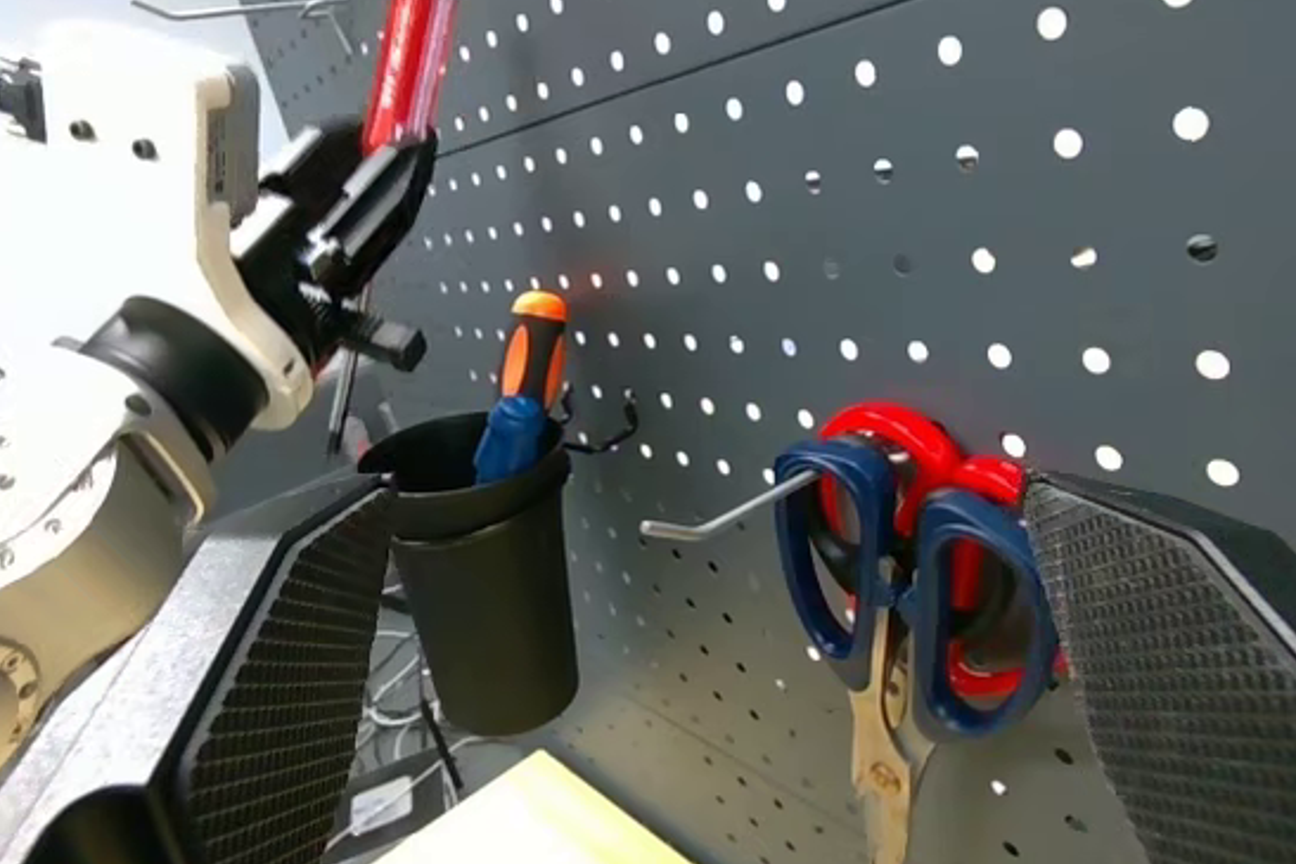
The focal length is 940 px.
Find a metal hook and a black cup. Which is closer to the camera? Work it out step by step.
Metal hook: at (790, 486), depth ≈ 23.4 cm
Black cup: at (477, 547), depth ≈ 31.8 cm
Compare the depths: 23.4 < 31.8
Answer: metal hook
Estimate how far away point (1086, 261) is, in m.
0.198
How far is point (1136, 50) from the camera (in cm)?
17.1
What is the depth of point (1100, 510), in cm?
9.1
